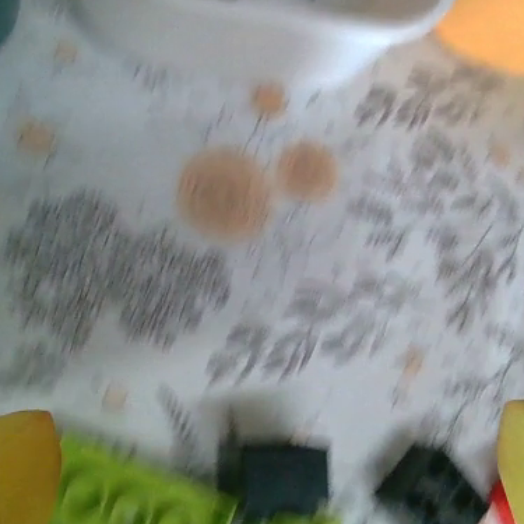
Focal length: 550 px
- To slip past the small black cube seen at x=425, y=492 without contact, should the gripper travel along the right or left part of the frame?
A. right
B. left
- B. left
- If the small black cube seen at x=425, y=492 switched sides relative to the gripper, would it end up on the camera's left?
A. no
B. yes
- B. yes
